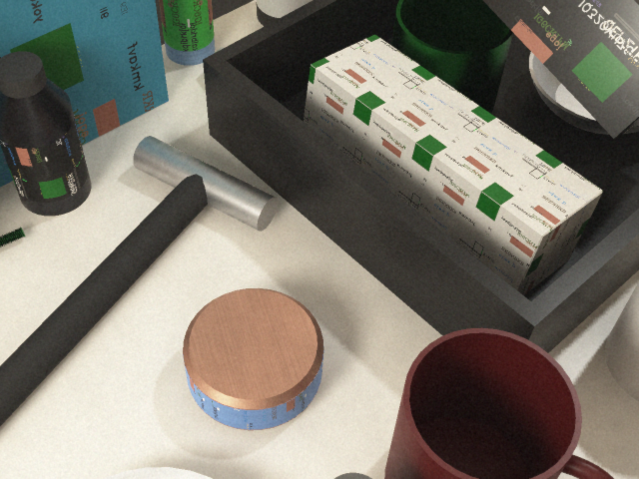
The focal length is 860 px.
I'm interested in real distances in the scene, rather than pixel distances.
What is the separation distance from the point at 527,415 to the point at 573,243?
5.88 inches

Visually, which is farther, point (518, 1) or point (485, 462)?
point (518, 1)

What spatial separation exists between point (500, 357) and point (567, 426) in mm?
51

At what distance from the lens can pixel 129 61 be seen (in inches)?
25.17

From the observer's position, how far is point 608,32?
57.3cm

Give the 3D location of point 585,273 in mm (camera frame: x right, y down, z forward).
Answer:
(156, 20, 508)

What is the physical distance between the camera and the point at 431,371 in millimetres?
468

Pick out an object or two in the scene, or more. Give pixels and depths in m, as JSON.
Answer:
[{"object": "hammer", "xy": [94, 297], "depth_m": 0.547}, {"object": "can", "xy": [254, 358], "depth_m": 0.510}, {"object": "box", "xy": [450, 161], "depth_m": 0.559}]

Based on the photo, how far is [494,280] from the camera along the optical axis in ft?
1.65

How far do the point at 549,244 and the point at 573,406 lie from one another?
142mm

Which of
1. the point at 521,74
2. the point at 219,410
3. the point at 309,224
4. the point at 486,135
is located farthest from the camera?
the point at 521,74

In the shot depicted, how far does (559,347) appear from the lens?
564mm

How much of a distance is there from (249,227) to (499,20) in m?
0.25

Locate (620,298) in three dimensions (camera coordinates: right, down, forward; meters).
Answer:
(0.204, 0.040, 0.590)

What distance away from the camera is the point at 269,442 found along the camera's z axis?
515 mm

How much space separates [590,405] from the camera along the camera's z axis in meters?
0.54

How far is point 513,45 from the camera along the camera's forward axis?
75.0cm

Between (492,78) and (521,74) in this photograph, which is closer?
(492,78)
